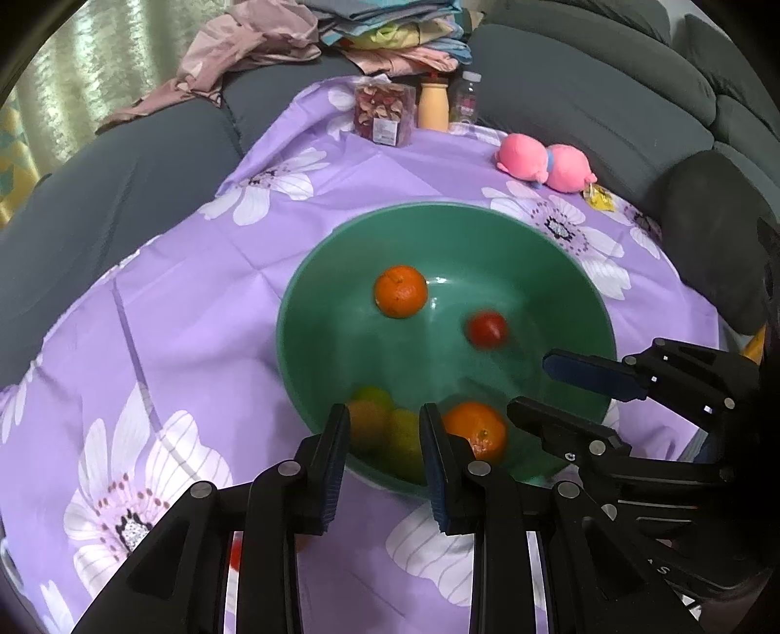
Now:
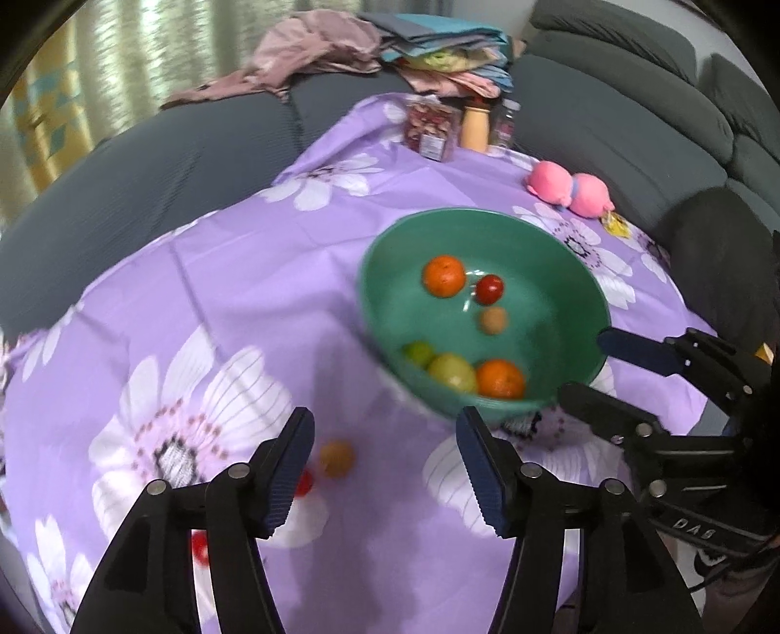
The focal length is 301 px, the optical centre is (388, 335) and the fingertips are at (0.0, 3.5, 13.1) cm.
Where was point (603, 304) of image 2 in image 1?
[596, 298]
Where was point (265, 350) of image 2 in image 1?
[196, 414]
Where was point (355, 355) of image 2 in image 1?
[291, 411]
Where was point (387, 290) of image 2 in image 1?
[331, 317]
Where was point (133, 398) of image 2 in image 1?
[89, 468]
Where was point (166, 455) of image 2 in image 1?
[127, 530]
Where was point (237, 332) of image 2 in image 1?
[171, 390]
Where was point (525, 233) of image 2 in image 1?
[496, 225]
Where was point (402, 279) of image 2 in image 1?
[350, 300]
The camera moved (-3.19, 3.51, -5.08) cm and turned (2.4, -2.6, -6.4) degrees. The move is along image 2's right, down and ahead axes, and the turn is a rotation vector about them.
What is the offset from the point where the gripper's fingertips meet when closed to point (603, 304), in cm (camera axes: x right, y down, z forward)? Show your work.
In image 1: (596, 298)
Lens distortion: too large to triangulate
Depth ~ 19.9 cm
Right of the camera ~ 17.5 cm
Down from the camera ~ -2.5 cm
From the fingertips = (right, down, depth) - fingertips = (17.5, -2.5, 19.9) - (0.0, 3.5, 13.1) = (17.5, -6.0, 6.8) cm
Between the fingers? no
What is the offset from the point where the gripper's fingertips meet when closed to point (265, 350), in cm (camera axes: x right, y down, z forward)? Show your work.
In image 1: (196, 414)
Lens distortion: too large to triangulate
Depth ~ 22.9 cm
Right of the camera ~ -10.0 cm
Down from the camera ~ 1.3 cm
From the fingertips = (right, down, depth) - fingertips = (-10.0, 1.3, 22.9) - (0.0, 3.5, 13.1) = (-10.0, -2.2, 9.8) cm
Between the fingers? no
